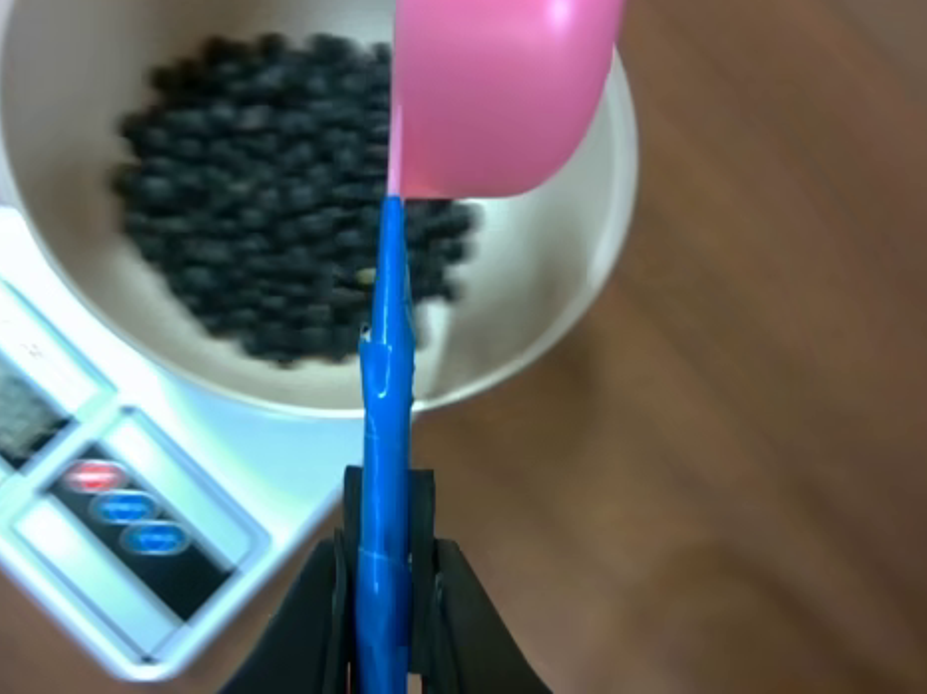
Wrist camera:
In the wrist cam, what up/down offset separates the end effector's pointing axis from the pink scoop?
I'd say 72mm up.

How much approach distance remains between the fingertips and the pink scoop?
Estimated 45mm.

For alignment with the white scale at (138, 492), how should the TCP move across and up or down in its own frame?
It's 83mm left and 64mm down in the gripper's frame.

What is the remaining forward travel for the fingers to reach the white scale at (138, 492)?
It's 99mm.

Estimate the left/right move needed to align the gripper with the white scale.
Probably 83mm left.

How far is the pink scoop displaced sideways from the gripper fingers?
My estimate is 19mm right.

